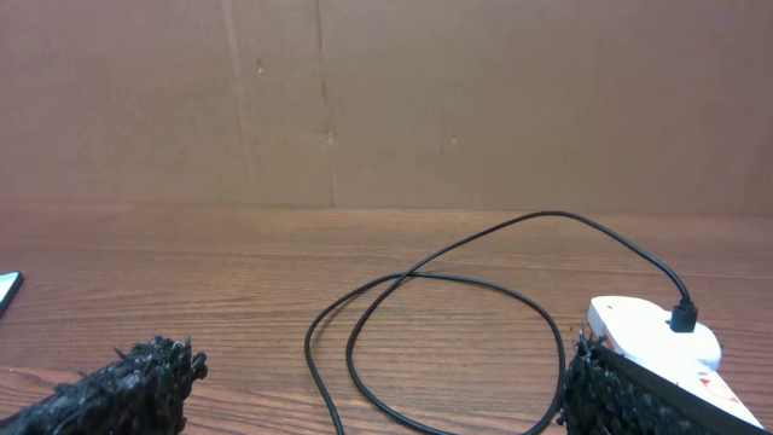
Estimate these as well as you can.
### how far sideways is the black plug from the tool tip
right 0.213 m

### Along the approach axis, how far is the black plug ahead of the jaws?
0.152 m

